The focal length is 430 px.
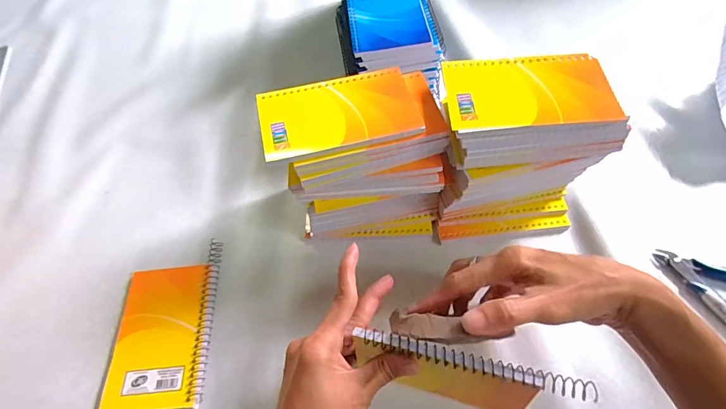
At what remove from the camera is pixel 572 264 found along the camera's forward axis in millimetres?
293

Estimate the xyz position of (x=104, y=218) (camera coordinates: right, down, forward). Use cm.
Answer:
(-28.7, 1.5, 47.6)

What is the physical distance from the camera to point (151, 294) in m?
0.413

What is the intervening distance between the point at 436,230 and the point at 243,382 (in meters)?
0.228

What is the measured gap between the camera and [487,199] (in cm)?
43.7

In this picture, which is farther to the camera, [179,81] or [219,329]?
[179,81]

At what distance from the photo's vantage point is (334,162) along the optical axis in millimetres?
354

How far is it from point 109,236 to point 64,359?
126mm

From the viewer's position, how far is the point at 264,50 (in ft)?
2.080

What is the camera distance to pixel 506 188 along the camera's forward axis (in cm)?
43.4

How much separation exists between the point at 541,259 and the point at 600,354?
0.132m

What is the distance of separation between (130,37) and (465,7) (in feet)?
1.700

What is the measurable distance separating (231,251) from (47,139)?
323 millimetres

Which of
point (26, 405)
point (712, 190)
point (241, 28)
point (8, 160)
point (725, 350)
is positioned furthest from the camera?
point (241, 28)

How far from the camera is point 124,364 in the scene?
0.379 meters

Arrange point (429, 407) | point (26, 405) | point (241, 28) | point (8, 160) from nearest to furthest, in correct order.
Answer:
point (429, 407)
point (26, 405)
point (8, 160)
point (241, 28)

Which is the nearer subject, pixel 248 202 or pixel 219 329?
pixel 219 329

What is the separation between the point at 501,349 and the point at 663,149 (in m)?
0.308

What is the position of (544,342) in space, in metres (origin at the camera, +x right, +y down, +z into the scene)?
(0.157, 0.120, 0.374)

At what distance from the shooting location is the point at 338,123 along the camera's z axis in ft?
1.165

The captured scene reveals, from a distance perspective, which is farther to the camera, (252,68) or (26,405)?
(252,68)

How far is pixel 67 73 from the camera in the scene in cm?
62.6

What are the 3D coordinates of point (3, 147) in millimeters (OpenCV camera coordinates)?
(-462, -73, 553)
